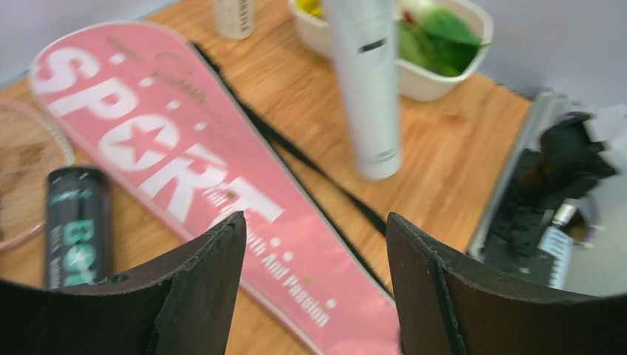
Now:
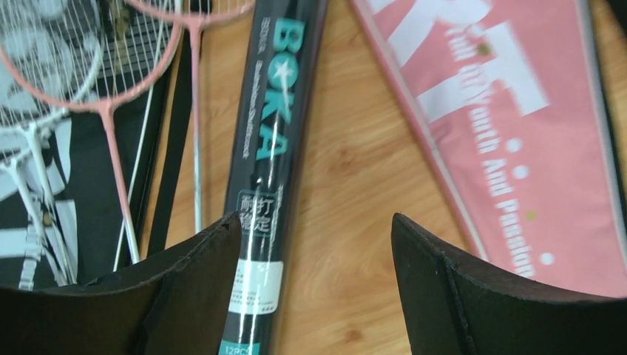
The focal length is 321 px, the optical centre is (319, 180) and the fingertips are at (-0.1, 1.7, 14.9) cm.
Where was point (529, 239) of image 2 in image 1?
[314, 296]
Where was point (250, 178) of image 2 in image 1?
out of view
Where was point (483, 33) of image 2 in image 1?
[227, 187]
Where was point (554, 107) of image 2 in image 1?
[287, 211]
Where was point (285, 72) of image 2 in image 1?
[82, 257]
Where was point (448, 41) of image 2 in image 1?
[206, 197]
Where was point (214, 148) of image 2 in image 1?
out of view
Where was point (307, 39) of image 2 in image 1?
[97, 228]
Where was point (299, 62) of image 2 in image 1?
[94, 246]
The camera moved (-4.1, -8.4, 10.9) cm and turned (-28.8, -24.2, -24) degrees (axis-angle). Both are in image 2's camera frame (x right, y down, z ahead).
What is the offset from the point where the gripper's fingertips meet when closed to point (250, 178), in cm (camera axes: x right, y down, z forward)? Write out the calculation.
Match in image 1: out of view, so can't triangulate
Depth ≈ 25.7 cm
Right of the camera = (x - centre x) · depth / focal length = (250 - 319) · 25.7 / 321 = -5.5 cm
Down from the camera = (y - centre y) · depth / focal length = (178 - 180) · 25.7 / 321 = -0.2 cm
From the fingertips = (right, down, depth) - fingertips = (-5.5, -0.2, 25.7) - (-0.1, 1.7, 14.9) = (-5.4, -1.9, 10.8) cm
Between the fingers? no
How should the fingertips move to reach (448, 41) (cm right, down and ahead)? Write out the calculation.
Match in image 1: (206, 197)
Lens distortion: small
Corrected for the turn = (206, 197) rotated by (28.8, 24.2, 24) degrees = (379, 8)
Disparity in x = 379 - 448 = -69 px
Pixels from centre = 379 - 319 = 60 px
Depth = (focal length · move right - pixels from centre · move ahead) / disparity = (321 · (-4.1) - 60 · 10.9) / (-69) = (-1316.1 - 654) / (-69) = -1970.1 / (-69) = 28.6 cm
Right of the camera ≈ 11.6 cm
Down from the camera ≈ -12.6 cm
From the fingertips = (right, down, depth) - fingertips = (11.6, -12.6, 28.6) - (-0.1, 1.7, 14.9) = (11.7, -14.3, 13.7) cm
Between the fingers? no
